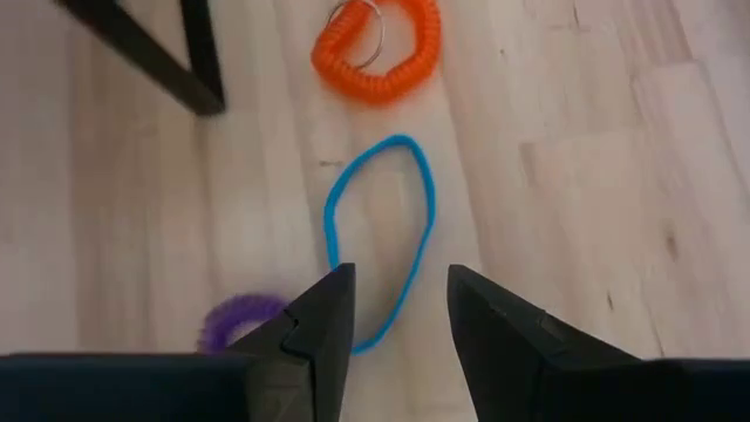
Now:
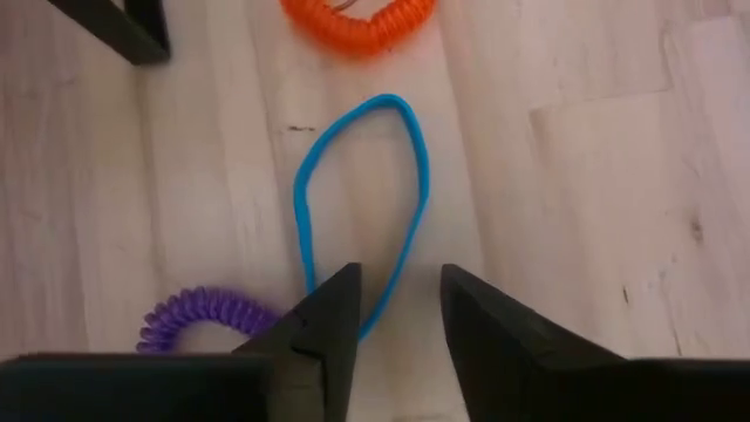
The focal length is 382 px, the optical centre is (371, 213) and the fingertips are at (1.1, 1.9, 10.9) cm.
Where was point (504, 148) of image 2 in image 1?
[499, 176]
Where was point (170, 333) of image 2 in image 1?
[222, 333]
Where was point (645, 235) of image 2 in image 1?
[626, 249]
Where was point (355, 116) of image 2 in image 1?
[374, 152]
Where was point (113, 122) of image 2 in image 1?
[179, 162]
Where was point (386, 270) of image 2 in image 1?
[400, 280]
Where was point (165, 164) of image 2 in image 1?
[220, 195]
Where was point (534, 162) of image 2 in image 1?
[526, 188]
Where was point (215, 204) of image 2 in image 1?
[259, 226]
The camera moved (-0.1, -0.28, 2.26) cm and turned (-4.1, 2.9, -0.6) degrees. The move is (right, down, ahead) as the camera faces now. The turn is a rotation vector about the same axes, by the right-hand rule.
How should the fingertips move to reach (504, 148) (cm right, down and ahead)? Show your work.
Match in image 1: (499, 176)
Lens distortion: small
Corrected for the turn = (499, 176) rotated by (4.1, -2.9, 0.6) degrees = (479, 150)
Parallax in x = 479 − 504 = -25 px
Pixels from centre = 479 − 371 = 108 px
Depth = (focal length × move right − pixels from centre × move ahead) / parallax = (382 × (-0.1) − 108 × 2.26) / (-25) = (-38.2 − 244.08) / (-25) = -282.28 / (-25) = 11.3 cm
Right of the camera = (x − centre x) × depth / focal length = (504 − 371) × 11.3 / 382 = 3.9 cm
Down from the camera = (y − centre y) × depth / focal length = (148 − 213) × 11.3 / 382 = -1.9 cm
From the fingertips = (right, down, depth) − fingertips = (3.9, -1.9, 11.3) − (1.1, 1.9, 10.9) = (2.8, -3.8, 0.4) cm
Between the fingers? no
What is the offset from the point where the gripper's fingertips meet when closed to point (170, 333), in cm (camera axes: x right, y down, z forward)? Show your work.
Match in image 1: (222, 333)
Lens distortion: small
Corrected for the turn = (222, 333) rotated by (4.1, -2.9, 0.6) degrees = (201, 304)
Parallax in x = 201 − 170 = 31 px
Pixels from centre = 201 − 371 = -170 px
Depth = (focal length × move right − pixels from centre × move ahead) / parallax = (382 × (-0.1) − (-170) × 2.26) / 31 = (-38.2 − (-384.2)) / 31 = 346 / 31 = 11.2 cm
Right of the camera = (x − centre x) × depth / focal length = (170 − 371) × 11.2 / 382 = -5.9 cm
Down from the camera = (y − centre y) × depth / focal length = (333 − 213) × 11.2 / 382 = 3.5 cm
From the fingertips = (right, down, depth) − fingertips = (-5.9, 3.5, 11.2) − (1.1, 1.9, 10.9) = (-7.0, 1.6, 0.3) cm
Between the fingers? no
